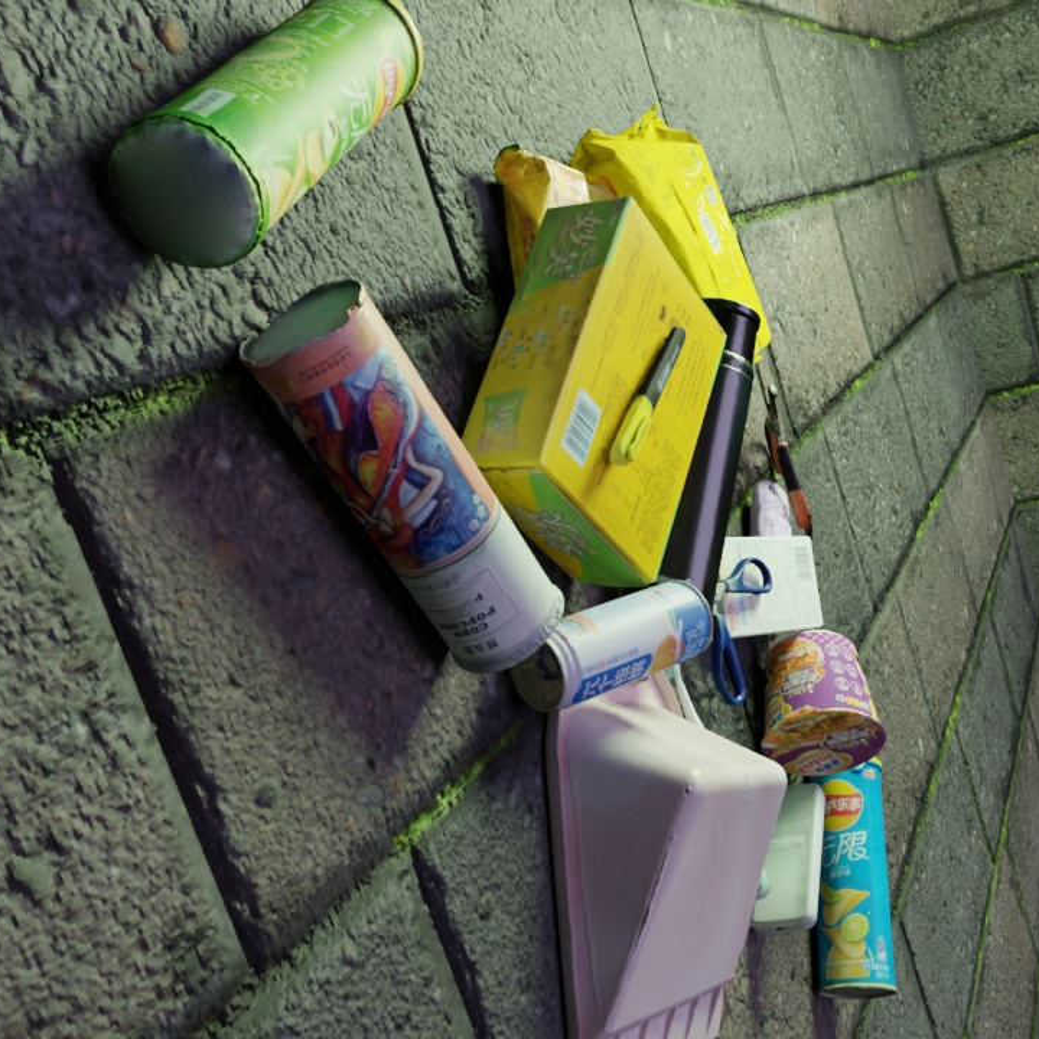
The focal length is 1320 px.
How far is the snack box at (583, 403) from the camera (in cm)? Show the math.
Opposite edges: (644, 216), (546, 553)
Real span parallel to the image plane ≈ 23.3 cm
Apparent span = √((644 - 546)² + (553 - 216)²) = 351 px
Distance from the camera = focal length · real span / apparent span = 1320 · 23.3 / 351 = 87.6 cm
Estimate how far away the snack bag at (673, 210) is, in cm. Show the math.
Opposite edges: (577, 144), (770, 340)
Real span parallel to the image plane ≈ 22.7 cm
Apparent span = √((770 - 577)² + (340 - 144)²) = 275 px
Distance from the camera = focal length · real span / apparent span = 1320 · 22.7 / 275 = 109.0 cm
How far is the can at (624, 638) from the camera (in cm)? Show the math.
Opposite edges: (513, 681), (708, 605)
Real span parallel to the image plane ≈ 13.3 cm
Apparent span = √((708 - 513)² + (681 - 605)²) = 209 px
Distance from the camera = focal length · real span / apparent span = 1320 · 13.3 / 209 = 84.0 cm
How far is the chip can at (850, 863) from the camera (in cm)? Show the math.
Opposite edges: (843, 770), (858, 998)
Real span parallel to the image plane ≈ 20.9 cm
Apparent span = √((858 - 843)² + (998 - 770)²) = 228 px
Distance from the camera = focal length · real span / apparent span = 1320 · 20.9 / 228 = 121.0 cm
